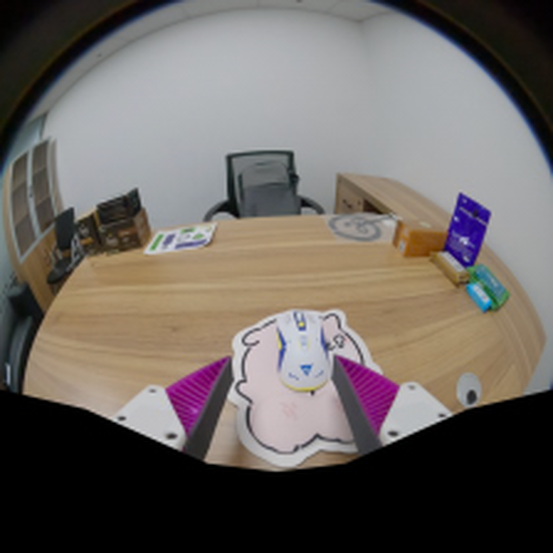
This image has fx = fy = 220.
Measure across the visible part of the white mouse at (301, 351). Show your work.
True span ≈ 5.7 cm
Edges: (280, 351), (327, 351)
Apparent span = 327 - 280 = 47 px
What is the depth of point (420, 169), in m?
0.99
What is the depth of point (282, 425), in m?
0.19
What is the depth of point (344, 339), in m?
0.30
